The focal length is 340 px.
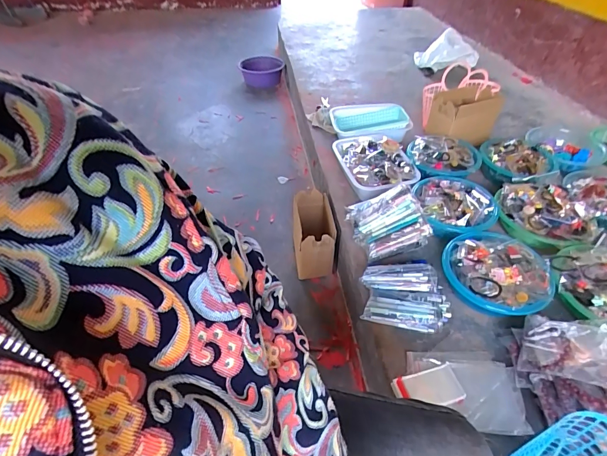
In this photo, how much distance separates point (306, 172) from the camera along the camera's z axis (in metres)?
1.55

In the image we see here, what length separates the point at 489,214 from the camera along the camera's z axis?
0.89 meters

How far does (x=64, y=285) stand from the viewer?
15.6 cm

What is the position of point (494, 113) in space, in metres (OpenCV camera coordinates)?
(0.660, -0.394, 1.189)

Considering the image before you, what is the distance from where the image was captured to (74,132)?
16.5cm

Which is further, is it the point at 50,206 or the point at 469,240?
the point at 469,240

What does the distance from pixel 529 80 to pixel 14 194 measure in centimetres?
220.2

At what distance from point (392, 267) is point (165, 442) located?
702mm

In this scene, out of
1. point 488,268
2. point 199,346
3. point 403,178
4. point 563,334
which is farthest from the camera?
point 403,178

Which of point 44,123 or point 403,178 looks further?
point 403,178

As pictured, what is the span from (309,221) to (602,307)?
779 millimetres

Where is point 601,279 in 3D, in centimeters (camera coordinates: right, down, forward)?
(62.9, 10.8, 72.7)

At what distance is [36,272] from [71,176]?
0.05 m

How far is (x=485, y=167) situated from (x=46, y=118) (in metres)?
1.15

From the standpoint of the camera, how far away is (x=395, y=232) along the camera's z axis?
2.798 feet

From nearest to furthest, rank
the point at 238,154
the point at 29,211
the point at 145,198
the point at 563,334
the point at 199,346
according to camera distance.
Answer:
the point at 29,211
the point at 145,198
the point at 199,346
the point at 563,334
the point at 238,154

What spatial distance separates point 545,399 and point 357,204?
0.58 metres

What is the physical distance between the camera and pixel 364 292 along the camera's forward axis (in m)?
0.85

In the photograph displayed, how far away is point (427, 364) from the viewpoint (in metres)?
0.69

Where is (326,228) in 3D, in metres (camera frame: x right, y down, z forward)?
(0.070, 0.001, 1.066)

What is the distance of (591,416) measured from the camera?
0.49m

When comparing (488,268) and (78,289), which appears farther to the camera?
(488,268)

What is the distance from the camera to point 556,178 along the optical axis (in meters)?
0.96
